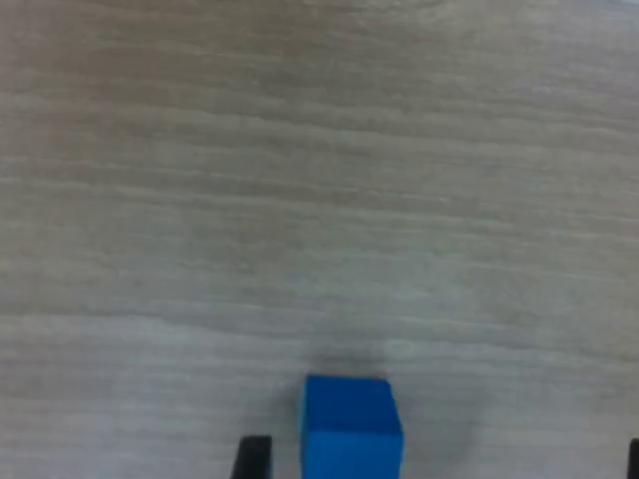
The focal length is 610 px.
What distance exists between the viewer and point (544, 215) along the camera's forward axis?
167 millimetres

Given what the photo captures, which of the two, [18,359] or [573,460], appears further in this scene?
[573,460]

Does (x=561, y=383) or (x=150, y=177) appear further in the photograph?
(x=561, y=383)

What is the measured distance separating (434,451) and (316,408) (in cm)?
5.0

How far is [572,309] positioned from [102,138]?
0.452ft

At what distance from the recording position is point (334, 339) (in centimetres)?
17.8

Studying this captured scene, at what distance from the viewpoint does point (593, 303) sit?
0.18 meters

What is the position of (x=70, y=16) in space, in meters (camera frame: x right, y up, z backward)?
(-0.058, 0.053, -0.145)

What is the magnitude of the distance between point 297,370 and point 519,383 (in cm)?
6.7

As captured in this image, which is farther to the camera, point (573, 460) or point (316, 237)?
point (573, 460)

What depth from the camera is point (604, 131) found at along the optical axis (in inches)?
6.29

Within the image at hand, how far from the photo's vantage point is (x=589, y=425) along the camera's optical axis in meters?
0.19

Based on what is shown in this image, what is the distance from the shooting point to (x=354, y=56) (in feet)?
0.49

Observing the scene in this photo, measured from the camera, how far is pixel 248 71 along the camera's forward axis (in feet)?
0.49

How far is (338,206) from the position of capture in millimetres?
164

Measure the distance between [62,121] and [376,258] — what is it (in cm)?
8.9

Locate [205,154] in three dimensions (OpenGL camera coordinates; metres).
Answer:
(-0.029, 0.023, -0.158)

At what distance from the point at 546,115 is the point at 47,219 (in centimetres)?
13.2

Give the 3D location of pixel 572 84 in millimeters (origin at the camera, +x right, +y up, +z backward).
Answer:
(64, 40, -155)

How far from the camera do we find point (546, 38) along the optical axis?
0.15 metres

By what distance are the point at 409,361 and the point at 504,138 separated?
0.07 m
